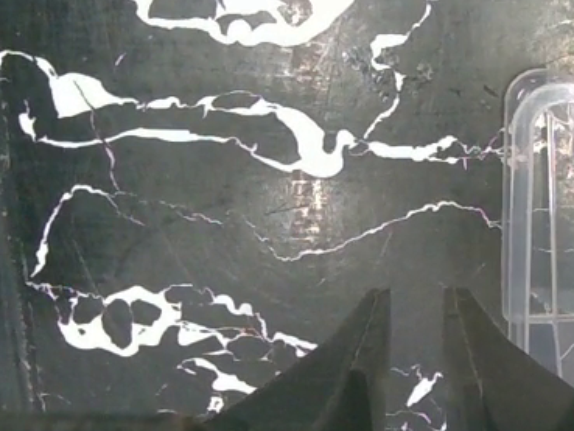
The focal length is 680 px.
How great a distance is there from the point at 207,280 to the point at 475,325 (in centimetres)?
13.4

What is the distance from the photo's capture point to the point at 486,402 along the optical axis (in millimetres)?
79

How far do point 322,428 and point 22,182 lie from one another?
0.191m

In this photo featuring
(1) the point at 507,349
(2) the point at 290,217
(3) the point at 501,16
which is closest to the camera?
(1) the point at 507,349

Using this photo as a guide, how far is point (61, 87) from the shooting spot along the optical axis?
0.226m

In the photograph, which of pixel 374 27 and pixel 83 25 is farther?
pixel 83 25

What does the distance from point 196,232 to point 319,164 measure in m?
0.047

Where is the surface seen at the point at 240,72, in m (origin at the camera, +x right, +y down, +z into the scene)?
(-0.013, -0.043, 0.209)

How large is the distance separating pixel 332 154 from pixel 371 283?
0.043 m

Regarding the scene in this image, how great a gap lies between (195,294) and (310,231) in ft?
0.151

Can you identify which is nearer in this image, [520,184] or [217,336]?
[520,184]

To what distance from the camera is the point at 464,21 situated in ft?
0.615

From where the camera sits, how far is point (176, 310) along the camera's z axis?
23.7cm

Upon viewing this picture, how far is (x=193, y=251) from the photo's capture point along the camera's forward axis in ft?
0.753

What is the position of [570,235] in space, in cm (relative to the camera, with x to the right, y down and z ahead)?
(8.6, 0.6, 19.5)

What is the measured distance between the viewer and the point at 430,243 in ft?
0.680

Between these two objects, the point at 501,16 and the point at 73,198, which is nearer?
the point at 501,16

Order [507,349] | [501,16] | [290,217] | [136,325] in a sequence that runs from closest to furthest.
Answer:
1. [507,349]
2. [501,16]
3. [290,217]
4. [136,325]

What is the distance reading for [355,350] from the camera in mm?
102

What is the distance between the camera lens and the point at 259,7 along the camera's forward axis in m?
0.203

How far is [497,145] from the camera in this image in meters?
0.194

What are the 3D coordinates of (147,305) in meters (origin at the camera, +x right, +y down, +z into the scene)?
(-0.045, 0.030, 0.239)
